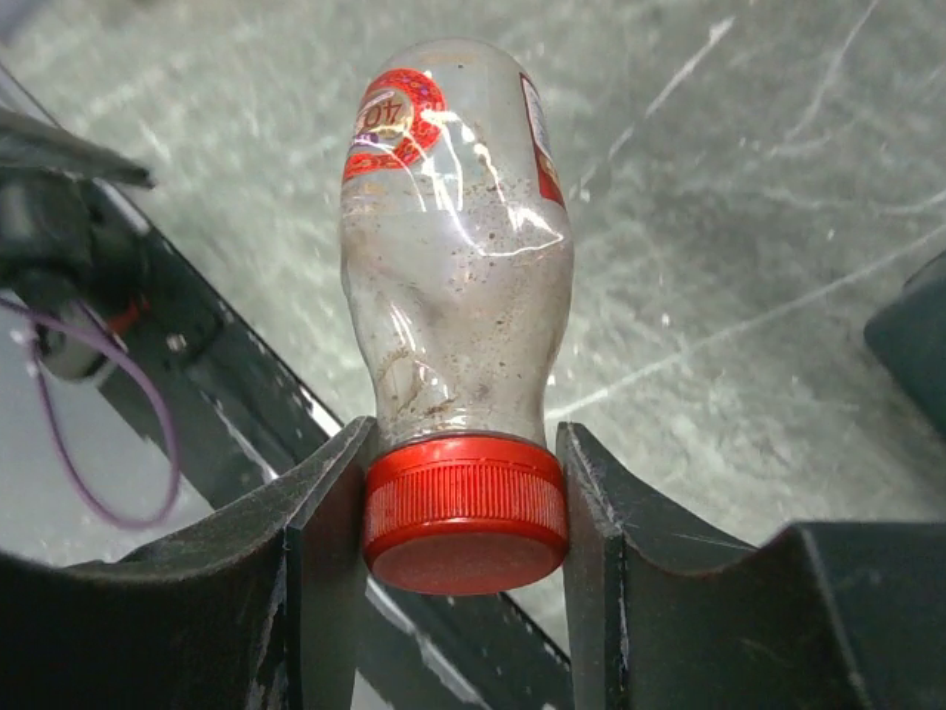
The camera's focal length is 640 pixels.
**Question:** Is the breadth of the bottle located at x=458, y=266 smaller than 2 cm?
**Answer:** no

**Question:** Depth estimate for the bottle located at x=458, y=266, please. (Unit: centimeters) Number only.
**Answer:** 14.4

